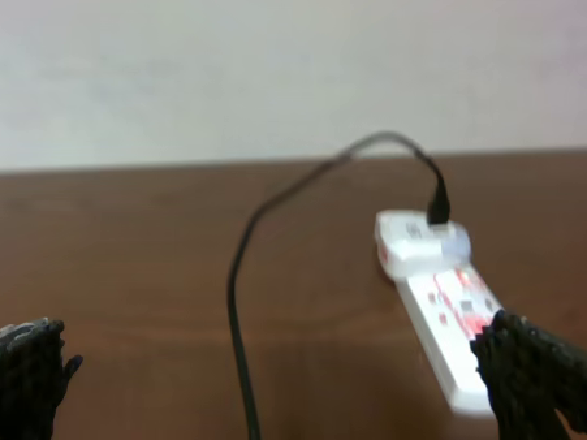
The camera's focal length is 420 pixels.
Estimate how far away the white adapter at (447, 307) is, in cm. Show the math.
True size ≈ 6.3 cm
Edge pixels: (414, 323), (487, 288)
Size in pixels = √((487 − 414)² + (323 − 288)²) = 81 px
Depth = focal length × true size / size in pixels = 420 × 6.3 / 81 = 32.7 cm
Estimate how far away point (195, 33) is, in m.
0.542
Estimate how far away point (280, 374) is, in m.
0.295
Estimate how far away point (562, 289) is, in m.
0.353
